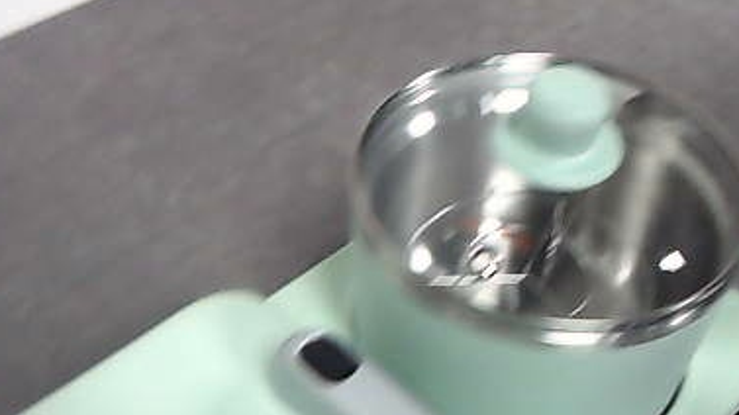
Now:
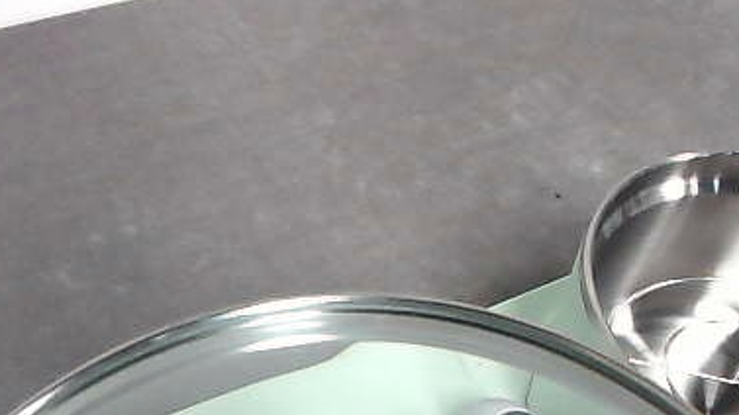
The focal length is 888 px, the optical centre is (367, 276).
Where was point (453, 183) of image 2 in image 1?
[263, 176]
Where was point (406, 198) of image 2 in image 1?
[220, 201]
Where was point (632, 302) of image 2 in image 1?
[421, 235]
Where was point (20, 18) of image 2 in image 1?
out of view
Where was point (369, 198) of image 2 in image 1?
[183, 209]
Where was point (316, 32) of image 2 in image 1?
[104, 67]
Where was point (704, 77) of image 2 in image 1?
[479, 30]
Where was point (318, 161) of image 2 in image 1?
[127, 186]
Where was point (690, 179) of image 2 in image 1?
[441, 108]
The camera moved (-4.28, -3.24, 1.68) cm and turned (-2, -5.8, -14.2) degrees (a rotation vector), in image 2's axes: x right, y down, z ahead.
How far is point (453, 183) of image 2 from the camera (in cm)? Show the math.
Same point in image 1: (263, 176)
Lens distortion: small
With the camera's turn undone = (263, 176) rotated by (2, 5.8, 14.2) degrees = (384, 134)
Parallax in x = 384 - 453 = -69 px
Pixels from centre = 384 - 367 = 17 px
Depth = (focal length × move right - pixels from centre × move ahead) / parallax = (888 × (-4.28) - 17 × 1.68) / (-69) = (-3800.64 - 28.56) / (-69) = -3829.2 / (-69) = 55.5 cm
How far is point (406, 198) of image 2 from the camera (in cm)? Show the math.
Same point in image 1: (220, 201)
Lens distortion: small
With the camera's turn undone = (220, 201) rotated by (2, 5.8, 14.2) degrees = (336, 148)
Parallax in x = 336 - 406 = -70 px
Pixels from centre = 336 - 367 = -31 px
Depth = (focal length × move right - pixels from centre × move ahead) / parallax = (888 × (-4.28) - (-31) × 1.68) / (-70) = (-3800.64 - (-52.08)) / (-70) = -3748.56 / (-70) = 53.6 cm
